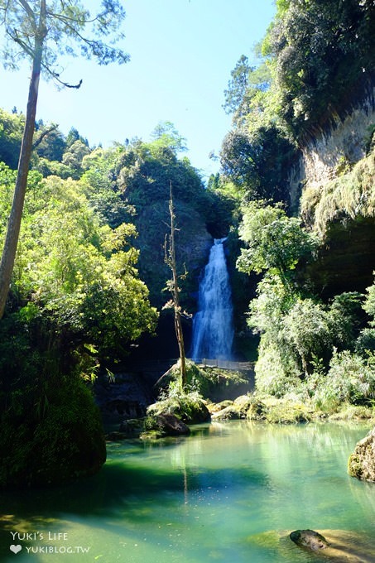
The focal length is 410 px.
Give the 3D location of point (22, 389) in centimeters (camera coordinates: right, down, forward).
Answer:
(-341, 224, 844)

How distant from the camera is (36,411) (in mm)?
8320

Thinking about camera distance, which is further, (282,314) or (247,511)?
(282,314)

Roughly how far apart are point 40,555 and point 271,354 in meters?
17.7

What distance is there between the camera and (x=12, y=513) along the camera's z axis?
5.95 m

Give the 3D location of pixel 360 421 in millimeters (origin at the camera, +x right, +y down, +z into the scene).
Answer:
(5885, 4773, 13852)

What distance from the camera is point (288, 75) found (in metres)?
21.9

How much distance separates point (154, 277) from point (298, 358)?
54.9 feet

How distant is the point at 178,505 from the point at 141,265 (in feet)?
92.0

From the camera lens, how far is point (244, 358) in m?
28.8

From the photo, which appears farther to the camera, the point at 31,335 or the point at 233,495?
the point at 31,335

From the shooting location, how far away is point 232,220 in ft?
119

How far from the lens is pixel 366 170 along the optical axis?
54.9ft

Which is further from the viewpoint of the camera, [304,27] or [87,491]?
[304,27]

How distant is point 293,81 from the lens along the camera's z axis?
22000 millimetres

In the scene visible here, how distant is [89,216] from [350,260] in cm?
1634

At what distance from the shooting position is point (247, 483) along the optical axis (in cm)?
732

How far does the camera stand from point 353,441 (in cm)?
1055

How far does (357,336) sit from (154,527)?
15998mm

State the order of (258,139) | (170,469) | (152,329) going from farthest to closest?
1. (258,139)
2. (152,329)
3. (170,469)

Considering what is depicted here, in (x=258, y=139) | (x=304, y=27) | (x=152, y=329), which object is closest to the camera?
(x=152, y=329)

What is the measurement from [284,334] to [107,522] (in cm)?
1481

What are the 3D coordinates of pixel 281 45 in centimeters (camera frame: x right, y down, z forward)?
(532, -1332, 2295)
